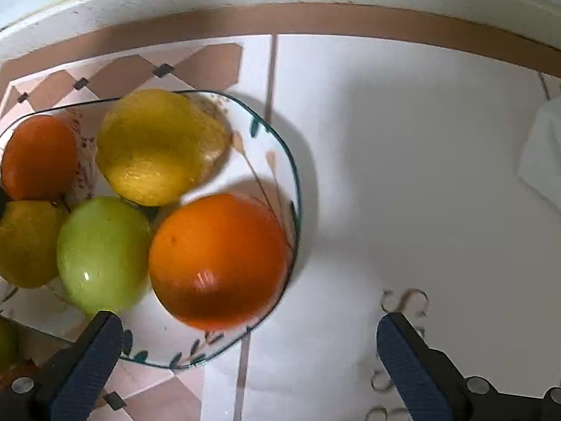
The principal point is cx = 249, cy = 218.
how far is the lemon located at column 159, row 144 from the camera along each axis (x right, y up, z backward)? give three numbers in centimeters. (-4.0, 3.5, -14.4)
